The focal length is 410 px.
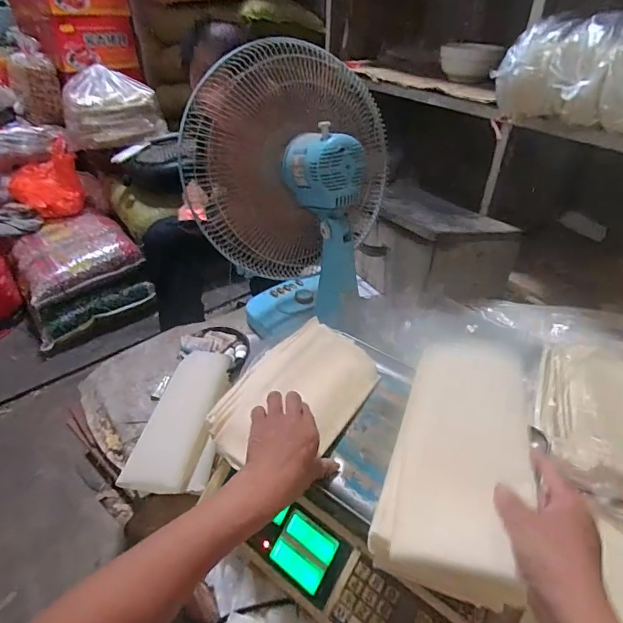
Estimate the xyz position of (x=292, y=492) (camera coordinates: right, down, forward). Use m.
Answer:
(-0.019, 0.176, 0.402)

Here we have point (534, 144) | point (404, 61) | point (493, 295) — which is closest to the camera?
point (493, 295)

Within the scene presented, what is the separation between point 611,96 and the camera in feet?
2.218

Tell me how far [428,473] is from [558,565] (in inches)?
5.53

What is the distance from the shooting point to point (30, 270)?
1.463 m

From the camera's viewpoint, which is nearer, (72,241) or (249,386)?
(249,386)

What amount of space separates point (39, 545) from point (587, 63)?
1532mm

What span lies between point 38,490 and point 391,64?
5.433 ft

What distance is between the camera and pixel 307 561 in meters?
0.468

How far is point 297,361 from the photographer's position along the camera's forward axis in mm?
578

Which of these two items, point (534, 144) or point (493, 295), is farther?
point (534, 144)

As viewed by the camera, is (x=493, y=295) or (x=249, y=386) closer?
(x=249, y=386)

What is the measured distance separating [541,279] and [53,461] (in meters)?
1.401

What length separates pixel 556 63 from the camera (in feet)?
2.443

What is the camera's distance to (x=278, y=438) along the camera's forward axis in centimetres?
42.8

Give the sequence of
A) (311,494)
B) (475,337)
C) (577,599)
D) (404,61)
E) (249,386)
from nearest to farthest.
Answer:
1. (577,599)
2. (311,494)
3. (249,386)
4. (475,337)
5. (404,61)

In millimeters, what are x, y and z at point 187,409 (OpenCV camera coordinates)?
(-186, 146, 620)

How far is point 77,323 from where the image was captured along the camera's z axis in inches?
59.83

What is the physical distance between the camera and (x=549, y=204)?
1235 mm

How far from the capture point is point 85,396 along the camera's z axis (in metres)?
0.763

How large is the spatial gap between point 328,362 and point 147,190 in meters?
1.350

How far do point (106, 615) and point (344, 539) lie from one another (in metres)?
0.253

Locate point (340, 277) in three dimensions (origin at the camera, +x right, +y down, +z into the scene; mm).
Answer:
(52, -62, 754)
